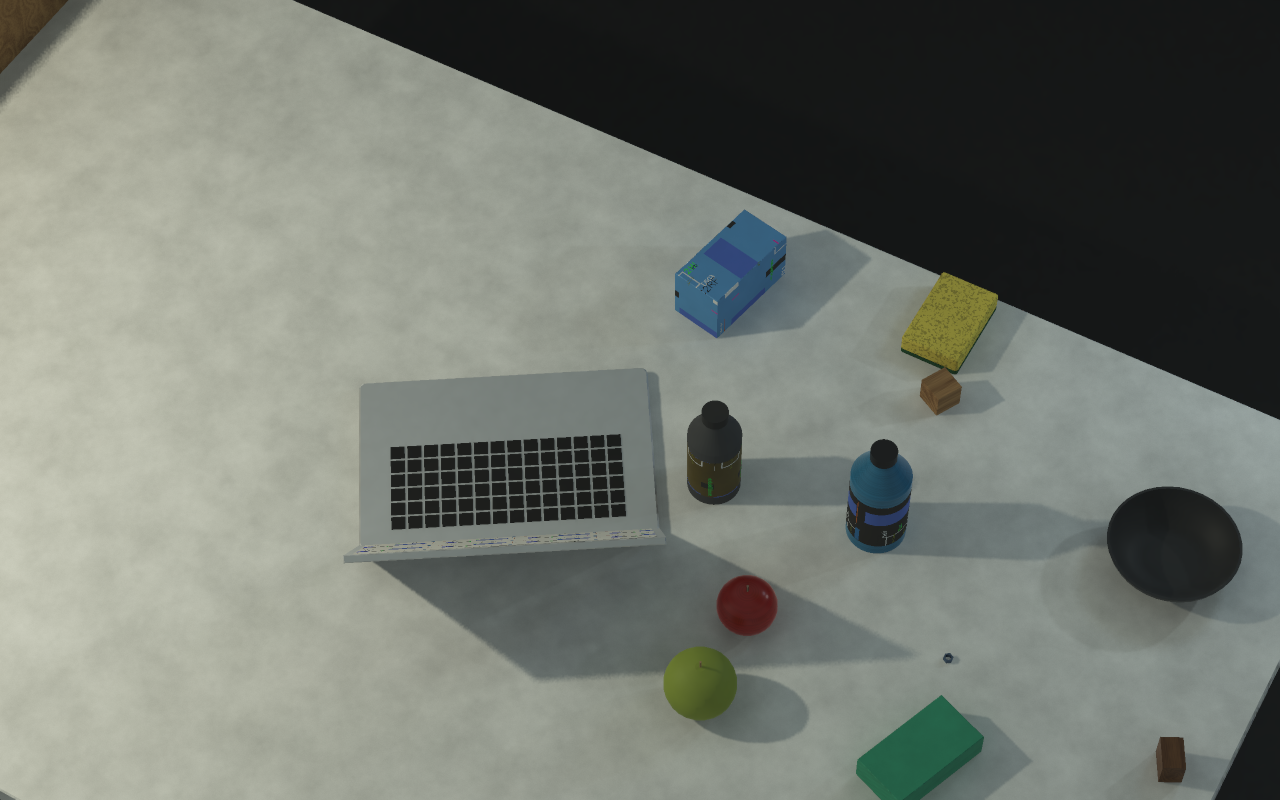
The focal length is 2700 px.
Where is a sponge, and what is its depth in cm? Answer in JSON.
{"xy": [949, 323], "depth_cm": 315.1}
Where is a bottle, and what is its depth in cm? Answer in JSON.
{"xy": [879, 498], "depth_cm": 291.5}
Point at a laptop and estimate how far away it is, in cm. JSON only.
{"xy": [506, 465], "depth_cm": 306.3}
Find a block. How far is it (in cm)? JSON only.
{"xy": [1170, 759], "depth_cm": 281.7}
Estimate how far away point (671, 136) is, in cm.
418.1
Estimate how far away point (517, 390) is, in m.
3.12
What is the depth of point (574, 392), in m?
3.12
